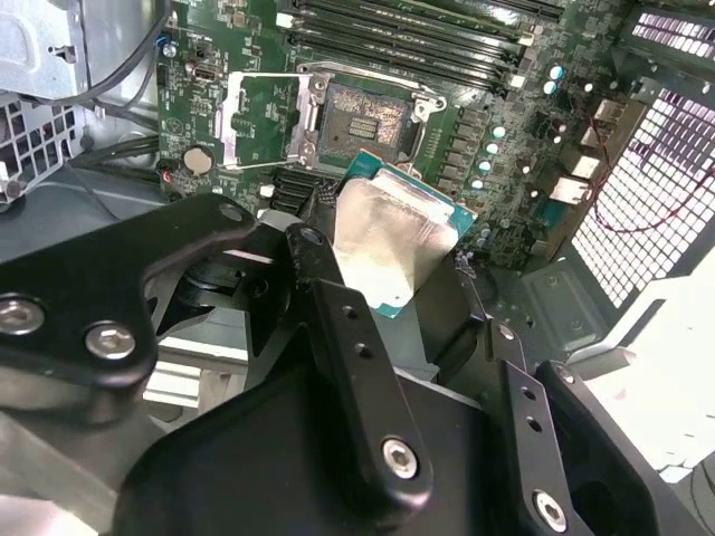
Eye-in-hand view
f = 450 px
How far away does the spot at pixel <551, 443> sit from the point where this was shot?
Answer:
Looks like 8.1 cm.
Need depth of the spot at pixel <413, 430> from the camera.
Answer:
6.7 cm.
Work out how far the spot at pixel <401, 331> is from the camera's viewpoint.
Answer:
Depth: 29.3 cm.
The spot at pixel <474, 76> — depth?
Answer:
It's about 29.0 cm away.
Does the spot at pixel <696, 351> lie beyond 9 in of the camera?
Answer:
Yes
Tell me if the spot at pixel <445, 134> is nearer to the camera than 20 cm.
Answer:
No
